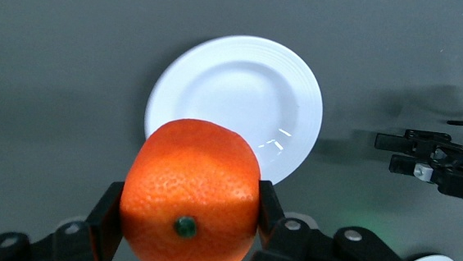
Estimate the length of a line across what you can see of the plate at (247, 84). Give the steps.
Real span ≈ 21.1 cm
Opposite edges: (164, 72), (319, 128)
Span in pixels = √((319 − 164)² + (128 − 72)²) = 165 px
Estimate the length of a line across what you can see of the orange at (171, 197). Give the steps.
Real span ≈ 5.9 cm
Opposite edges: (122, 195), (258, 201)
Span in pixels = √((258 − 122)² + (201 − 195)²) = 136 px
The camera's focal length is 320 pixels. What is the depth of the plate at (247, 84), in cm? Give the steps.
Depth = focal length × real span ÷ span in pixels = 320 × 21.1 ÷ 165 = 40.9 cm
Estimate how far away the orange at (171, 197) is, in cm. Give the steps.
Depth = focal length × real span ÷ span in pixels = 320 × 5.9 ÷ 136 = 13.9 cm
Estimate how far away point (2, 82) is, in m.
0.369
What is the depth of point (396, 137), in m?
0.426
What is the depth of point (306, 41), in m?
0.403
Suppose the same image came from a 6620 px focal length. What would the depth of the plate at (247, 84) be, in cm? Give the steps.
Depth = focal length × real span ÷ span in pixels = 6620 × 21.1 ÷ 165 = 846.6 cm
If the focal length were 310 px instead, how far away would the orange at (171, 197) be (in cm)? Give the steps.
Depth = focal length × real span ÷ span in pixels = 310 × 5.9 ÷ 136 = 13.4 cm
